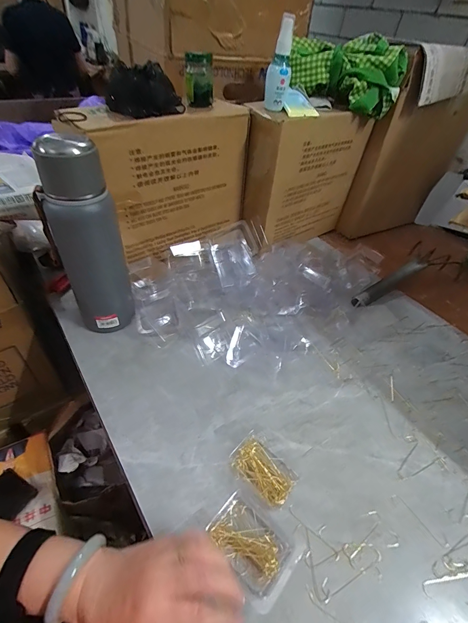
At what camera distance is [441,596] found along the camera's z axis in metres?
0.303

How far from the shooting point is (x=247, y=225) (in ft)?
2.089

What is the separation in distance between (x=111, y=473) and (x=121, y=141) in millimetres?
655

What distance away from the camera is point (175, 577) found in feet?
0.805

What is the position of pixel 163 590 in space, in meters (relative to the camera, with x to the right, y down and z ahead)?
(-0.055, 0.216, 0.239)

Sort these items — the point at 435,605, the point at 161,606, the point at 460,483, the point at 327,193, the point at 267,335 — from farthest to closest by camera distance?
the point at 327,193, the point at 267,335, the point at 460,483, the point at 435,605, the point at 161,606

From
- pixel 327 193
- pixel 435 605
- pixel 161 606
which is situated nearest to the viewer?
pixel 161 606

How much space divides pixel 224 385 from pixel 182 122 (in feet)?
1.299

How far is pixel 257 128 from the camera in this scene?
1.783 ft

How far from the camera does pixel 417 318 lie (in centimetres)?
59.8

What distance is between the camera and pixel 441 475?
0.390 metres

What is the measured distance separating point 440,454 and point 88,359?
1.665 ft

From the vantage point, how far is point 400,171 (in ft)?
2.442

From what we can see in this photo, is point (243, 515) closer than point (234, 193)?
Yes

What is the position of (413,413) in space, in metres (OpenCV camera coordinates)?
(0.259, 0.148, 0.447)

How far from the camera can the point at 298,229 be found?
0.712 meters

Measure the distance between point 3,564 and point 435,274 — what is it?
85.9 cm

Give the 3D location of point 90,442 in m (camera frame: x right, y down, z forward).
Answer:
(-0.314, 0.287, 0.680)

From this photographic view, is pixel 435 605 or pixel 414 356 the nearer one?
pixel 435 605

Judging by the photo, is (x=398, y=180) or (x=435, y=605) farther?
(x=398, y=180)

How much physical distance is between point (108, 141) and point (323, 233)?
0.571 metres

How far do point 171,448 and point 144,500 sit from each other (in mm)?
62

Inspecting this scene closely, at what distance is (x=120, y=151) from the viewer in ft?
1.378
